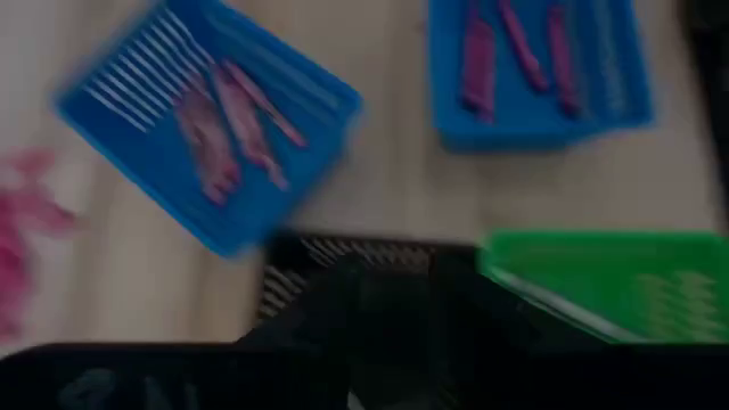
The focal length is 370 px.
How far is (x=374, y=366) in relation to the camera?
22.0 cm

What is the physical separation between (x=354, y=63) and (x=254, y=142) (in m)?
0.094

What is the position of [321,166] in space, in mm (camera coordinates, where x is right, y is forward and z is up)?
(-30, 250, 28)

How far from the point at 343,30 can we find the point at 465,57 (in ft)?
0.309

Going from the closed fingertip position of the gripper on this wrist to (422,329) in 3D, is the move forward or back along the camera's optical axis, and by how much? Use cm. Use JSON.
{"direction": "forward", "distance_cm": 11.3}

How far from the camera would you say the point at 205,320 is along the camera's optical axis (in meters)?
0.234

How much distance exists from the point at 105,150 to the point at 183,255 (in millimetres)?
80

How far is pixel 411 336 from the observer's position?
22.2 centimetres

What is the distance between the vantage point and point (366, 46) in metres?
0.275

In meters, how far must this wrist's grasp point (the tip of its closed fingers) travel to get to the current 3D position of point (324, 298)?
0.040

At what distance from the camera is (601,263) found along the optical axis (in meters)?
0.206

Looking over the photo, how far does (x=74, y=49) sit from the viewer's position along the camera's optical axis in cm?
29.3

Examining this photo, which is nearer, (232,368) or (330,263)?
(232,368)

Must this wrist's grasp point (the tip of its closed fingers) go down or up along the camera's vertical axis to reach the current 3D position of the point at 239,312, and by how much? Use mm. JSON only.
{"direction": "down", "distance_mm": 47}

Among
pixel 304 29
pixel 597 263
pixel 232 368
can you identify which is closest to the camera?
pixel 232 368

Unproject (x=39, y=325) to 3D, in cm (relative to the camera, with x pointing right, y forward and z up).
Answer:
(-21.5, 24.0, -7.7)

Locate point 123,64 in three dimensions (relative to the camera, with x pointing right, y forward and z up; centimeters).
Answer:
(-15.2, 22.9, 9.0)

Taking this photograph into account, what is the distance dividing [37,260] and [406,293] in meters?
0.252

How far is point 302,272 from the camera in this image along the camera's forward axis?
0.218m

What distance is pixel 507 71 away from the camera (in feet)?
0.848

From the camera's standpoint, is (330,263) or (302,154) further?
(302,154)

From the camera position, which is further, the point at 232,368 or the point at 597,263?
the point at 597,263

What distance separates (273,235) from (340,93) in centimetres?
8.6

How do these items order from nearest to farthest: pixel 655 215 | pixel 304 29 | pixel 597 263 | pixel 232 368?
pixel 232 368
pixel 597 263
pixel 655 215
pixel 304 29

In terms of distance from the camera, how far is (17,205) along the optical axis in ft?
0.848

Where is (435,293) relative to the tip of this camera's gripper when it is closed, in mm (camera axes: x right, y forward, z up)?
(8, -10, -4)

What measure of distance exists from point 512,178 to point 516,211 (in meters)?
0.022
